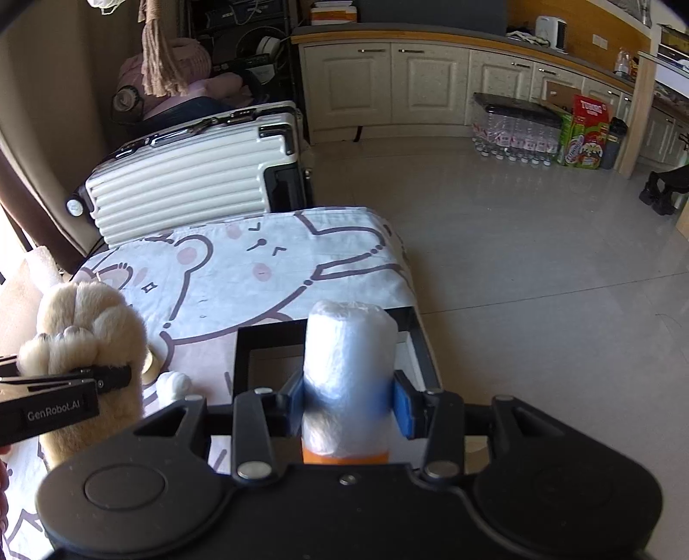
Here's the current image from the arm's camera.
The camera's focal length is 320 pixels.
Prompt: Does the photo show a white plastic bag roll? Return a boolean.
Response: true

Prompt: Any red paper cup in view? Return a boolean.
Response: false

